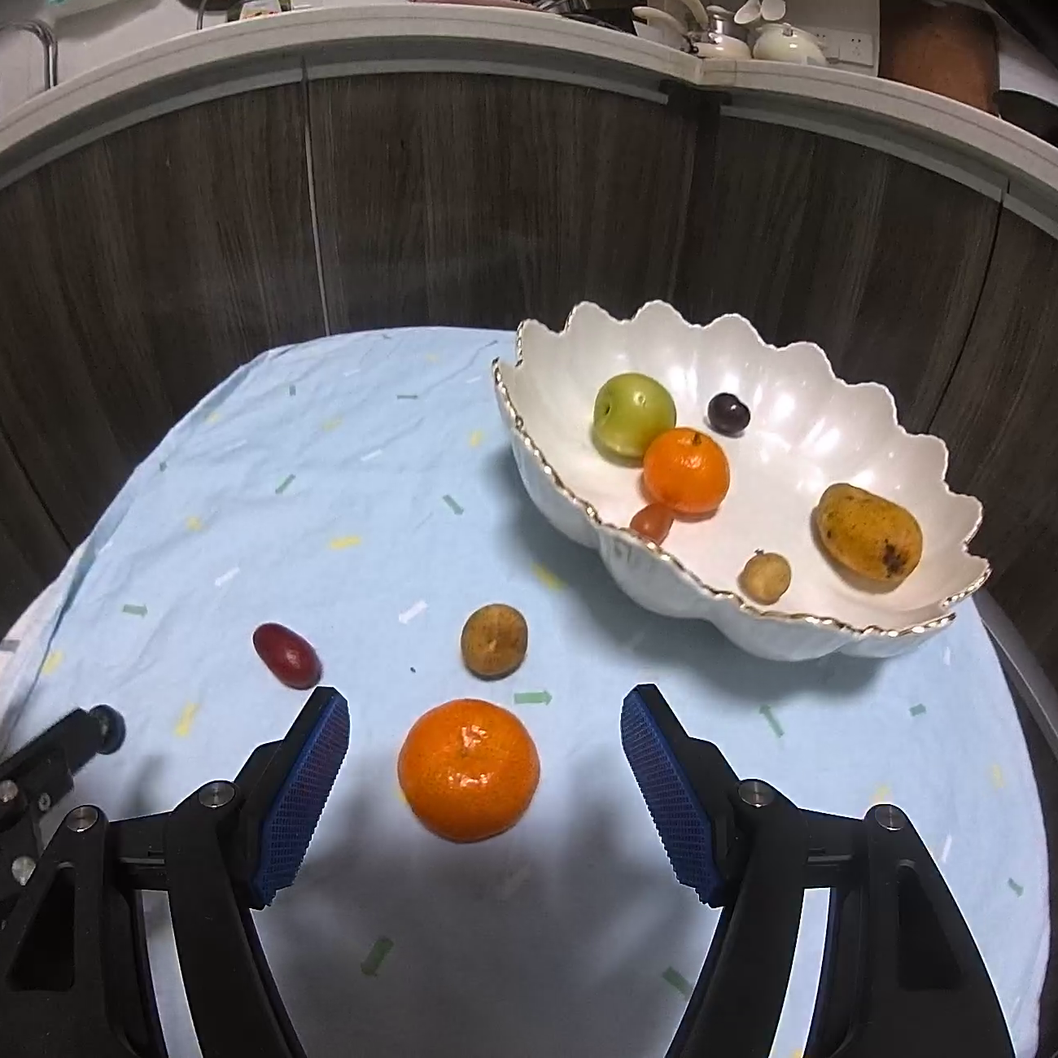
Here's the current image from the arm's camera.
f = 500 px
Operator: The small tan fruit seen at column 492, row 640 — how wide is it in reality? (in inches) Number only.
Robot: 1.0
Operator: How far into the scene is the dark cherry seen at column 727, row 413, counting from the camera? (in inches) Number only.
Robot: 11.6
Operator: Tell me the distance from the camera to the bowl. (in inches) Number only.
Robot: 11.3
